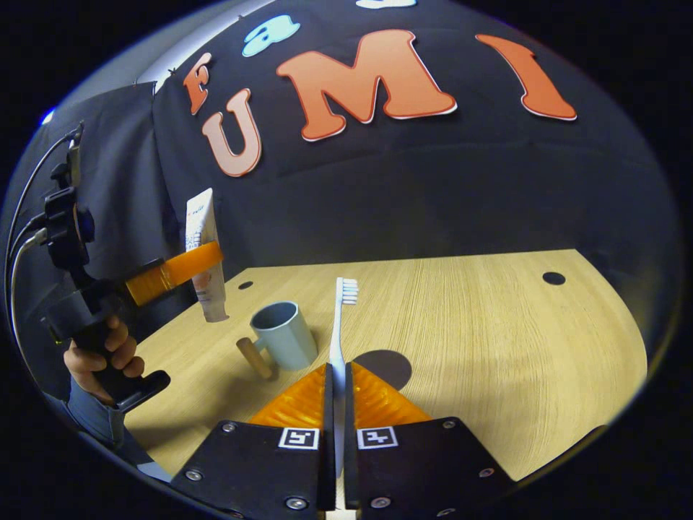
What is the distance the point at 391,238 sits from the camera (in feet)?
1.933

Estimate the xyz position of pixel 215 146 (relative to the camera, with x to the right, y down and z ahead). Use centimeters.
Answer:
(-45.0, -45.5, 62.5)

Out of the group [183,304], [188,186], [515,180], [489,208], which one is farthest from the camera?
[183,304]

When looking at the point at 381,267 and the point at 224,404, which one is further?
the point at 381,267

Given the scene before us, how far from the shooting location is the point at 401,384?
0.249 metres

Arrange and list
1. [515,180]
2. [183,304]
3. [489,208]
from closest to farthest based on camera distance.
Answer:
[515,180] → [489,208] → [183,304]

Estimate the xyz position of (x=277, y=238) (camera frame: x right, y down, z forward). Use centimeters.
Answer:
(-22.9, -8.2, 74.7)

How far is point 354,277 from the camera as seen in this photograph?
22.59 inches

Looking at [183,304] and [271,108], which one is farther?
[183,304]

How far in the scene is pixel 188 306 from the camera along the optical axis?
0.876 metres

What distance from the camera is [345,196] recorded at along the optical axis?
56.9 centimetres

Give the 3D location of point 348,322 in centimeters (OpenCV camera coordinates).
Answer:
(0.4, 12.7, 40.3)

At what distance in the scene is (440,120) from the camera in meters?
0.365

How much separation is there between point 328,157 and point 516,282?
1.756ft

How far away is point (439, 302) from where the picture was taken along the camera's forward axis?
1.318ft

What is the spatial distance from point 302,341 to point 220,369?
7.05 inches

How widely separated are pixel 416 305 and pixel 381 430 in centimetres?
36.6

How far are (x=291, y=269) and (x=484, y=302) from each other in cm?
56.5

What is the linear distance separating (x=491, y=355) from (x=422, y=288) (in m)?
0.229

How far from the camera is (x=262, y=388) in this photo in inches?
10.79

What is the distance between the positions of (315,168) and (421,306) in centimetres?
44.9

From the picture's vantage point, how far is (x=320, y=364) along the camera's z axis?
1.022 feet

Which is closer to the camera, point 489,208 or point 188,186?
point 489,208
